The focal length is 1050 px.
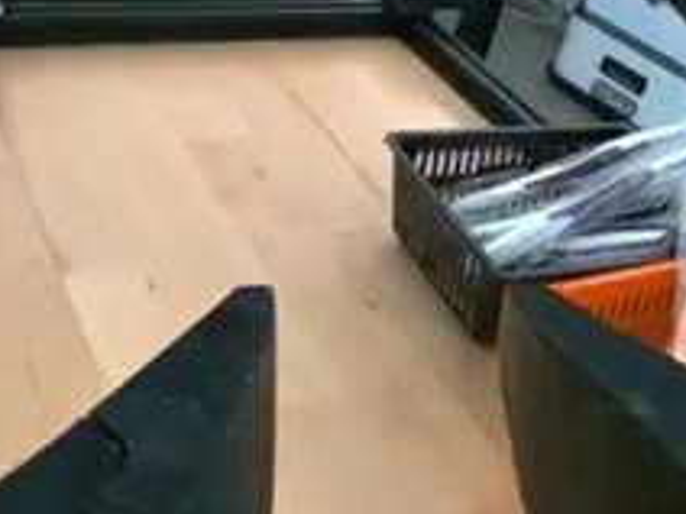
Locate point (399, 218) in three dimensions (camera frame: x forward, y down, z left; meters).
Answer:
(0.525, -0.020, -0.027)

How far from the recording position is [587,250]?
512mm

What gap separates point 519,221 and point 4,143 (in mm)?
260

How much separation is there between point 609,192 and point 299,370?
18.3 centimetres

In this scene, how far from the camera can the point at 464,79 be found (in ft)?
2.250

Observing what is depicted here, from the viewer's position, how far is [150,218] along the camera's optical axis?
50.0 centimetres

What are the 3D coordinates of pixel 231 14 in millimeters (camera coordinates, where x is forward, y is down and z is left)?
(667, -159, 73)

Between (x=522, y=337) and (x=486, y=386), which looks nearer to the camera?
(x=522, y=337)

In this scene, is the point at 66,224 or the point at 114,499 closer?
the point at 114,499

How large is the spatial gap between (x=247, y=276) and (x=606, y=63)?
2405 millimetres

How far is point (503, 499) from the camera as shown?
16.19 inches

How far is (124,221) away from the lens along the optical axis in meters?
0.493

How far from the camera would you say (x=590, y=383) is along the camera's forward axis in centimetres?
8.3

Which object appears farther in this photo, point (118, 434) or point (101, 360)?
point (101, 360)

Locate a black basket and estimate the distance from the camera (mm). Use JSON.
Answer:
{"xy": [519, 208], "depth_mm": 524}

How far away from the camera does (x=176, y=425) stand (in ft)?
0.240

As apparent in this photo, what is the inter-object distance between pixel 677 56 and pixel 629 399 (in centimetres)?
265.5

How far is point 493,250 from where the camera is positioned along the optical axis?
49.7cm
